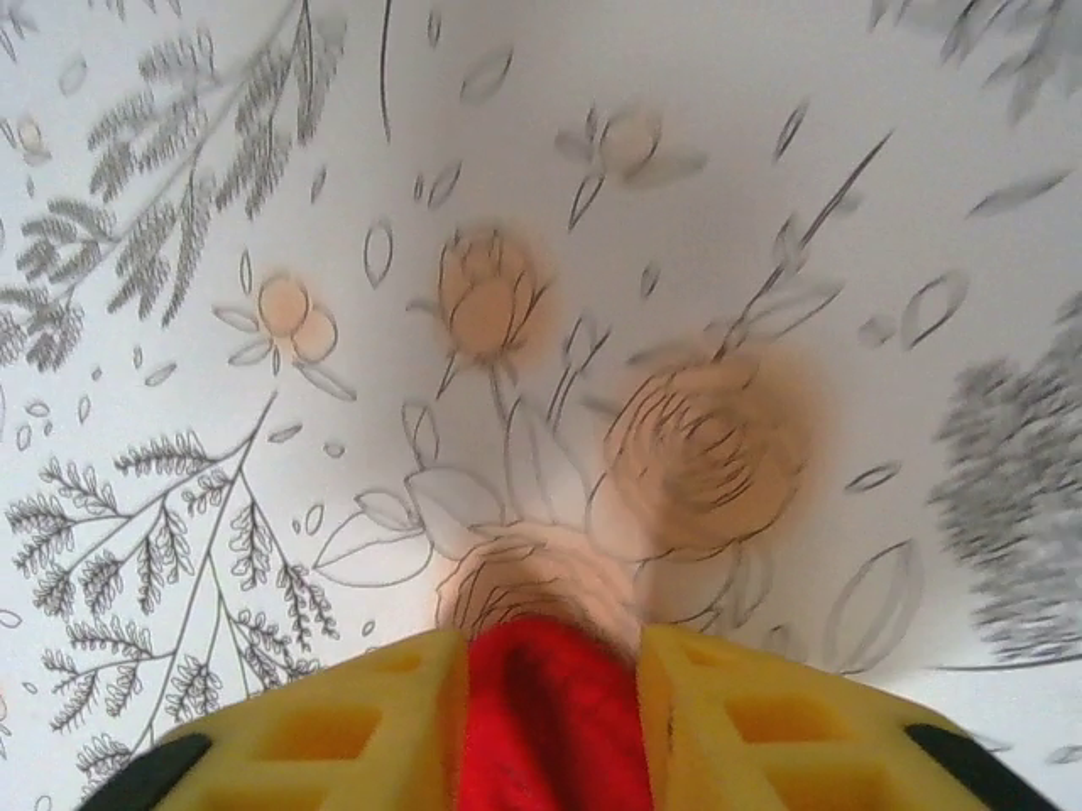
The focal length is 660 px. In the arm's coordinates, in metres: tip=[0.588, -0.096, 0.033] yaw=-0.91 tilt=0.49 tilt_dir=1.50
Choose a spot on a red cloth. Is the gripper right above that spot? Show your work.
Red cloth: at (553, 734)
Going straight down, the gripper lands at: (576, 626)
Gap right in the image ≈ -0.003 m
Gap up in the image ≈ -0.017 m
Image right, in the arm's axes = (cos(yaw), sin(yaw)) = (cos(-0.91), sin(-0.91)) = (0.614, -0.790)
Image up, in the arm's axes = (-sin(yaw), cos(yaw)) = (0.790, 0.614)
Move = gap right * image right + gap up * image up = -0.003 * (0.614, -0.790) + (-0.017) * (0.790, 0.614) = (-0.015, -0.008) m
New position = tip + move = (0.588, -0.096) + (-0.015, -0.008) = (0.573, -0.104) m
Distance to move = sqrt((-0.015)^2 + (-0.008)^2) = 0.017 m
Lined up (within 0.02 m)? 0.017 < 0.02, so yes
